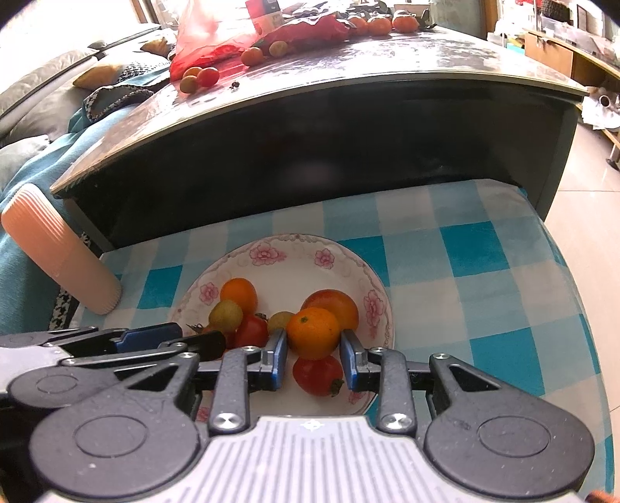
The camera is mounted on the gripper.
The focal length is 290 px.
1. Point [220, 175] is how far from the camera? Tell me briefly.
Point [220, 175] has a depth from the camera of 272 millimetres.
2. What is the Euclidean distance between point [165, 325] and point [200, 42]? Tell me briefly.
The estimated distance from point [200, 42] to point [165, 325] is 646 millimetres.
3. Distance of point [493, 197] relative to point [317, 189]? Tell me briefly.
The 3D distance between point [317, 189] and point [493, 197] comes to 188 millimetres.
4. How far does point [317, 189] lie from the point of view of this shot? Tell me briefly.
The image puts point [317, 189] at a depth of 291 millimetres.
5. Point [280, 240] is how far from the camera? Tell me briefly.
Point [280, 240] sits 254 millimetres from the camera.
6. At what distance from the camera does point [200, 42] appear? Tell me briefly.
The camera is separated from point [200, 42] by 469 millimetres.
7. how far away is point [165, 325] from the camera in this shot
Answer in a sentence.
Relative to the camera, point [165, 325] sits at a depth of 185 millimetres.
